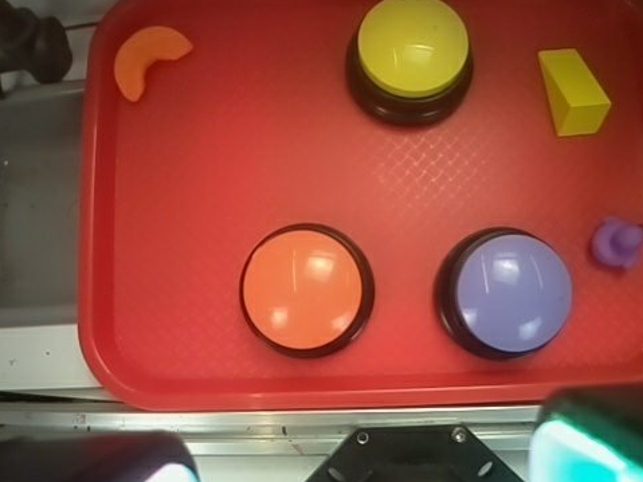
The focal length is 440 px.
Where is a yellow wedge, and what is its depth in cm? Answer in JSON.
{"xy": [575, 91], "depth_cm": 29.1}
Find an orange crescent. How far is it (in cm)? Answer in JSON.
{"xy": [146, 59], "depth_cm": 30.7}
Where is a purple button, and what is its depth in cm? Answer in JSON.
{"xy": [505, 294], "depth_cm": 26.5}
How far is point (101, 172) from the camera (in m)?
0.300
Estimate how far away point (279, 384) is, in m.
0.292
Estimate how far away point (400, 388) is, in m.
0.285
